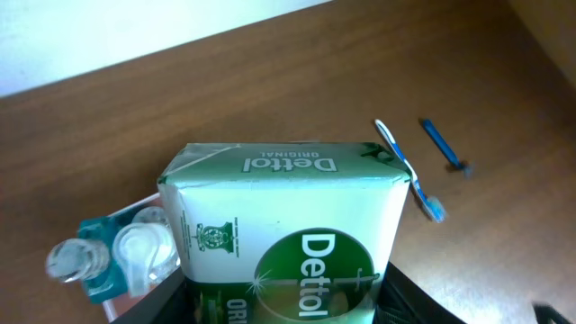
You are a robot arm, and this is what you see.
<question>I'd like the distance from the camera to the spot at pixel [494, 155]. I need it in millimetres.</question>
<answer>520 mm</answer>
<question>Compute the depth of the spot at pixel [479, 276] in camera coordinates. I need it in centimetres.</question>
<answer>45.1 cm</answer>
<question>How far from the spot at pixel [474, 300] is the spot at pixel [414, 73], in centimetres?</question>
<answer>39.4 cm</answer>
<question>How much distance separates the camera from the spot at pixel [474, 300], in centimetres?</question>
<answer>43.9 cm</answer>
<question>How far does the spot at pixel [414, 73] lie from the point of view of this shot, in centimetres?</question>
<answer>54.5 cm</answer>
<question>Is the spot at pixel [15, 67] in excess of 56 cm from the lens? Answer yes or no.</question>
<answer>no</answer>
